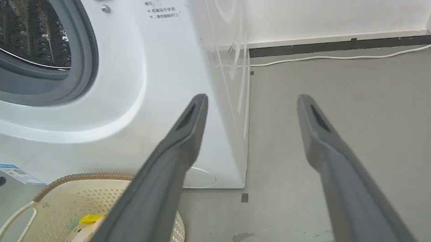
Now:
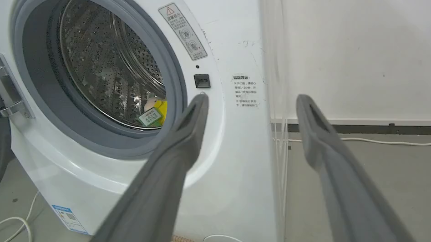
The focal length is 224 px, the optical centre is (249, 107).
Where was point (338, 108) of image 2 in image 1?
[300, 26]
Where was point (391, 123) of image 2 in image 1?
[353, 38]
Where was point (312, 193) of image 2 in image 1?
[274, 116]
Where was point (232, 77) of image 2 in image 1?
out of view
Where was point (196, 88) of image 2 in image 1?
[94, 0]
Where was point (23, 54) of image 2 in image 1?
out of view
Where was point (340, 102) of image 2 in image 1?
[301, 18]
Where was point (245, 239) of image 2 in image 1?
[204, 168]
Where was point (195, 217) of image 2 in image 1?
[147, 155]
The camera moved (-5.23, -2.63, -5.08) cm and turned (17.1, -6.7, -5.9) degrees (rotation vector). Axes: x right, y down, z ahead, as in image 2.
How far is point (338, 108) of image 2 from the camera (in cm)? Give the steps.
In image 1: (300, 26)
Lens distortion: small
Corrected for the turn = (300, 26) rotated by (-17.1, 6.7, 5.9) degrees = (329, 101)
Shift in x = 329 − 338 = -9 px, too small to triangulate
Depth by eye ≈ 83.7 cm
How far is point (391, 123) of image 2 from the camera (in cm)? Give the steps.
In image 1: (353, 38)
Lens distortion: small
Corrected for the turn = (353, 38) rotated by (-17.1, 6.7, 5.9) degrees = (385, 117)
Shift in x = 385 − 391 = -6 px, too small to triangulate
Depth by eye ≈ 79.9 cm
